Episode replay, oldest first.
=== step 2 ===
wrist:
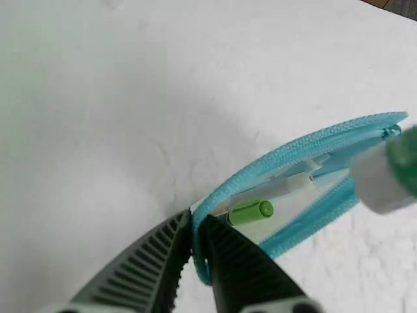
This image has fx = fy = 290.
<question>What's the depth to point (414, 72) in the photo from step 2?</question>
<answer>0.374 m</answer>
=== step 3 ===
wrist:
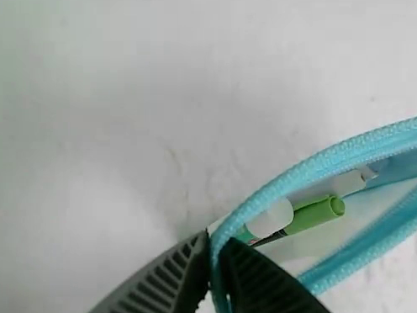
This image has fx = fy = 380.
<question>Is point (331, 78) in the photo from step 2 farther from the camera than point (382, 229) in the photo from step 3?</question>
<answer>Yes</answer>
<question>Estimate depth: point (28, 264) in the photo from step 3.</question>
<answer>0.301 m</answer>
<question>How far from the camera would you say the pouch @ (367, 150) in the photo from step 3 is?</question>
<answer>0.129 m</answer>
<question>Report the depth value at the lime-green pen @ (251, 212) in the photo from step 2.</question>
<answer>0.196 m</answer>
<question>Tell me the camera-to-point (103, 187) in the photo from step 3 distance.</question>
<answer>0.318 m</answer>
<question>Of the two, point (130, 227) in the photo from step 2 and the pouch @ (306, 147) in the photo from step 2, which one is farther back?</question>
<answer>Point (130, 227) in the photo from step 2</answer>
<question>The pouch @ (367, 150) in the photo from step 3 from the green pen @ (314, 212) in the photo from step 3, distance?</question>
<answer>0.085 m</answer>
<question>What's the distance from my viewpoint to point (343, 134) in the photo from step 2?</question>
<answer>0.137 m</answer>
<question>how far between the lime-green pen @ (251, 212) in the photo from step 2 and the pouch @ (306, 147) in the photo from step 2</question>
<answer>0.076 m</answer>
